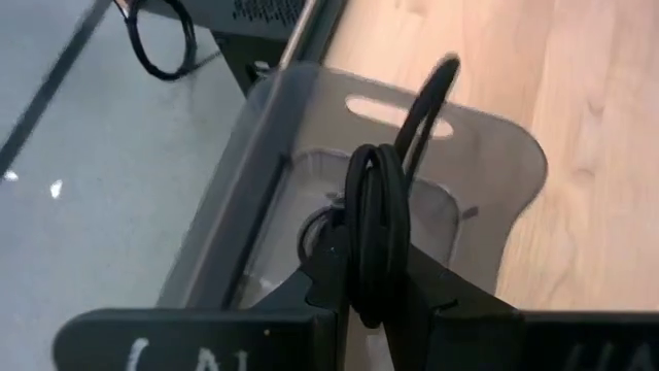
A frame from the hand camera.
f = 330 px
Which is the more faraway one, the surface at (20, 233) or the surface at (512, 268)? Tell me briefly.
Farther: the surface at (20, 233)

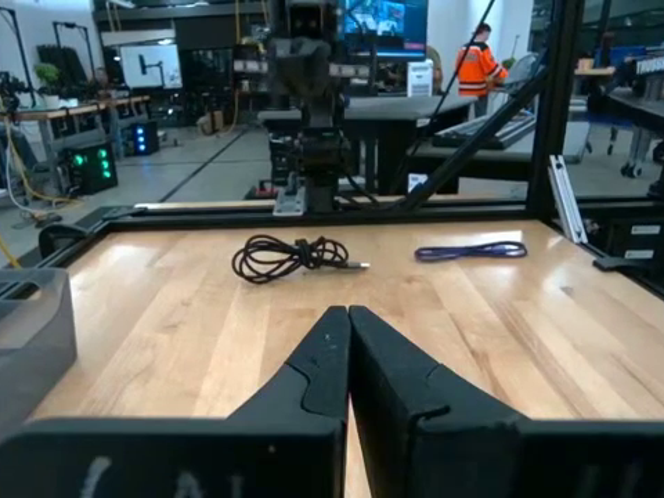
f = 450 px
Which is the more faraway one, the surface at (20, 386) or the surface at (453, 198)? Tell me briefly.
Farther: the surface at (453, 198)

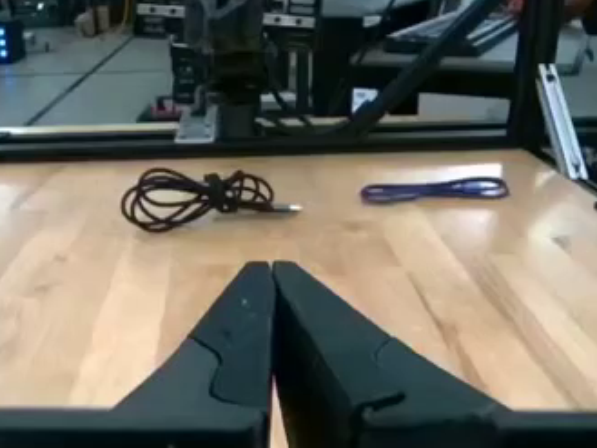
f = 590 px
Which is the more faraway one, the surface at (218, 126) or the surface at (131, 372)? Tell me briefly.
Farther: the surface at (218, 126)

